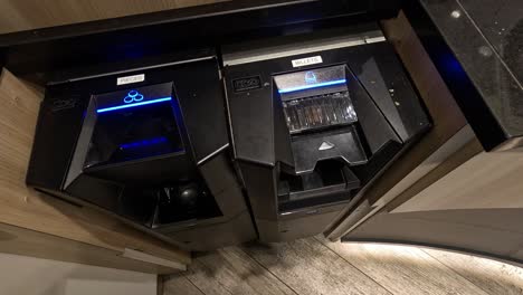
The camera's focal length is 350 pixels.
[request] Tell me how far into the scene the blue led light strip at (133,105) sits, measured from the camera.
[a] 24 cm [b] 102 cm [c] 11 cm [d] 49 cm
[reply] d
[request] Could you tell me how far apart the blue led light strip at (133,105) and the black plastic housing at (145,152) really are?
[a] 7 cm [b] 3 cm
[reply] a
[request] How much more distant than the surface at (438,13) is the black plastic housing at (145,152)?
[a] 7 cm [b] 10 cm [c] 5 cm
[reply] b
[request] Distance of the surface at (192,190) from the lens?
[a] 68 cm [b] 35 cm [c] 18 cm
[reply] a
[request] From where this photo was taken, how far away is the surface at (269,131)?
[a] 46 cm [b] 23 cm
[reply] a
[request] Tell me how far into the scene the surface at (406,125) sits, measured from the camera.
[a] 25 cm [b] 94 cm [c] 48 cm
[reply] c
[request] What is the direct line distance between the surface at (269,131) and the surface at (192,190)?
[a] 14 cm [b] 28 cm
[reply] b
